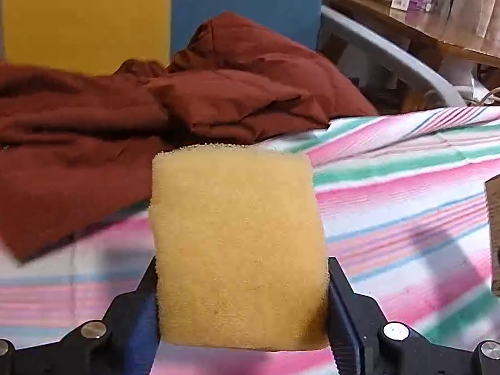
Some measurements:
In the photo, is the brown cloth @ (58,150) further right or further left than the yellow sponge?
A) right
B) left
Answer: B
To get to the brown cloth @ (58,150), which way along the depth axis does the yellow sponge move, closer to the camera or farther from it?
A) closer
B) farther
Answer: B
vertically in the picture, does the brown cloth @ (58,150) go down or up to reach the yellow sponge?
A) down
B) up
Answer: A
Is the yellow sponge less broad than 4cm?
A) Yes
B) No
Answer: B
